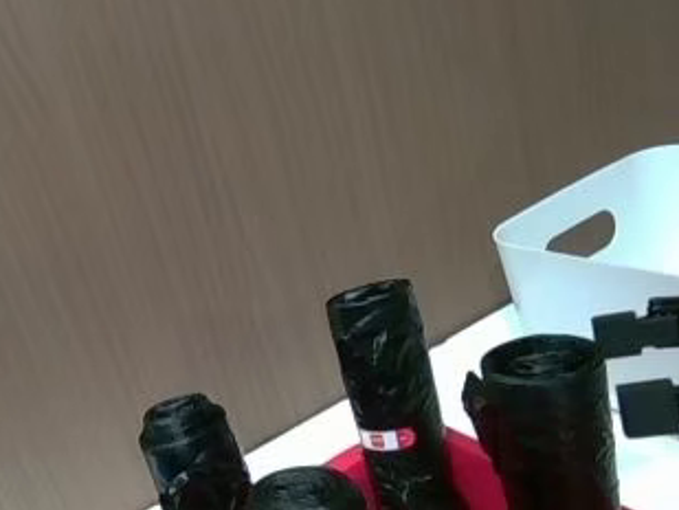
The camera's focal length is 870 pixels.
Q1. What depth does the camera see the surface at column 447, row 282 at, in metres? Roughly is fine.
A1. 0.73 metres

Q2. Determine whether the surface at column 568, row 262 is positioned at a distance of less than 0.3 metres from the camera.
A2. No

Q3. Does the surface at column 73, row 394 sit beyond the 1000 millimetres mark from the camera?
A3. No

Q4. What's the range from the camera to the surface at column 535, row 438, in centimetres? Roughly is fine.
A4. 35 centimetres

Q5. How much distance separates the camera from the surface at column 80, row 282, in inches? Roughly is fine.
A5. 22 inches

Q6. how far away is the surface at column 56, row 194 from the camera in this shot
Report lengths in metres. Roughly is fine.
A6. 0.53 metres

